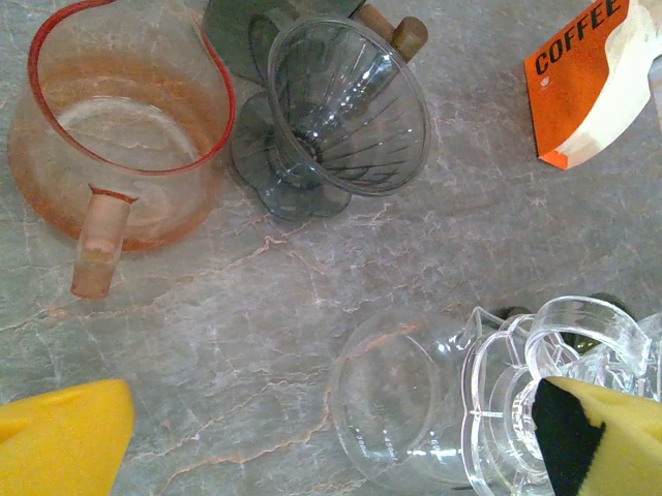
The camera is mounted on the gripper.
Horizontally, is the orange-tinted carafe near (118, 133) to the left or right of the gripper in the frame?
left
Is the grey dripper near (341, 102) sitting left or right of the orange-tinted carafe near (118, 133) in the photo?
right
Would the fingertips go beyond being level with the grey dripper near (341, 102) if the gripper moved 0.4m the way it points?
yes
